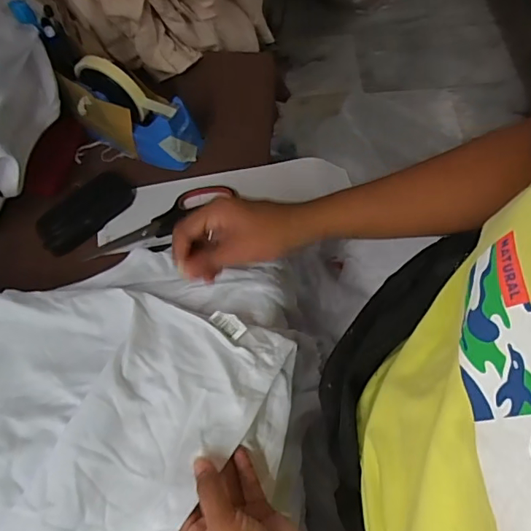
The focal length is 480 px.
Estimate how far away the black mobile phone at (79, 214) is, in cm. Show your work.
Edge pixels: (42, 244), (129, 181)
True span across the line of sight: about 12.2 cm
Span in pixels = sqrt((129 - 42)^2 + (244 - 181)^2) = 107 px
Distance = focal length * true span / span in pixels = 480 * 12.2 / 107 = 54.7 cm
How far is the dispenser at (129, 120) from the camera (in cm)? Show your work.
Edge pixels: (56, 74), (200, 151)
True span across the line of sight: about 18.9 cm
Span in pixels = sqrt((200 - 56)^2 + (151 - 74)^2) = 163 px
Distance = focal length * true span / span in pixels = 480 * 18.9 / 163 = 55.7 cm
